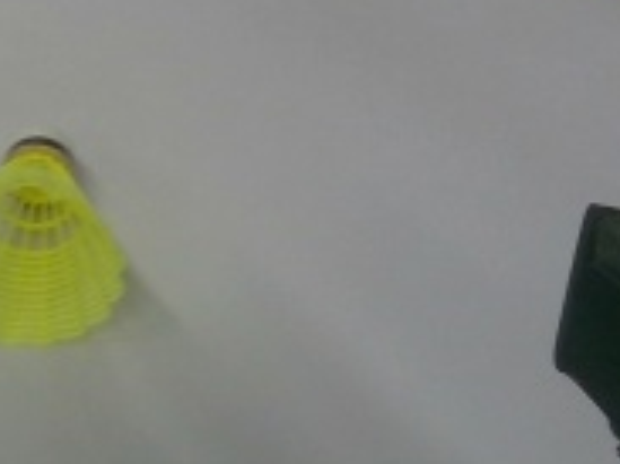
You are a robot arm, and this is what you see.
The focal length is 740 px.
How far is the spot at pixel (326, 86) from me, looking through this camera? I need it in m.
0.345 metres

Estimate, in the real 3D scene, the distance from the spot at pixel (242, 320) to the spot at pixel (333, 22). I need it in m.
0.179 metres

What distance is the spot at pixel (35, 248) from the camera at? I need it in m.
0.245 metres

